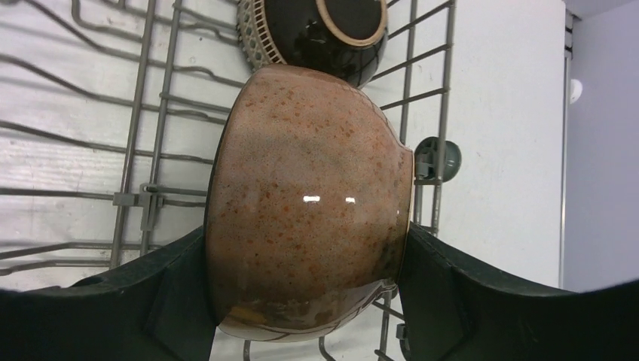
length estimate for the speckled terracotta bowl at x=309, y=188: 99 millimetres
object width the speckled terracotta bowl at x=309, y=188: 69 millimetres
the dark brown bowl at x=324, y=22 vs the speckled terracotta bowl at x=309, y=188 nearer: the speckled terracotta bowl
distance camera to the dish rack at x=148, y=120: 206 millimetres
